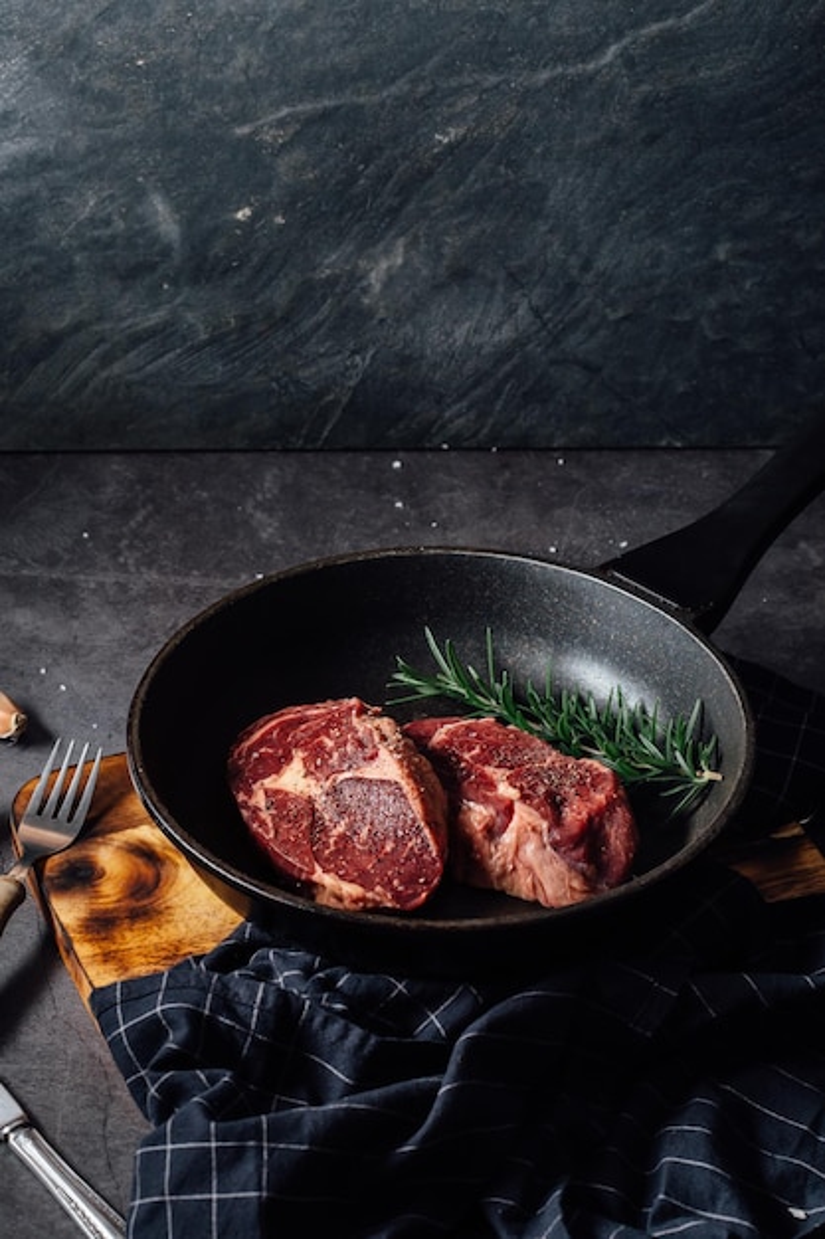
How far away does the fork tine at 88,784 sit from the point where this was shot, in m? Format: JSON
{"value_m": 1.096}

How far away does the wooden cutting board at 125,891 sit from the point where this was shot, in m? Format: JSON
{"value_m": 1.055}

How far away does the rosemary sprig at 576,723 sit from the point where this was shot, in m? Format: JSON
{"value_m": 1.114}

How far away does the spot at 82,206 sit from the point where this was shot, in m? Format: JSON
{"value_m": 1.334}

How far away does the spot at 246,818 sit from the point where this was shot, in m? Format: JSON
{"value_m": 1.046}

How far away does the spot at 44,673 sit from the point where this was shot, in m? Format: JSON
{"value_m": 1.228}

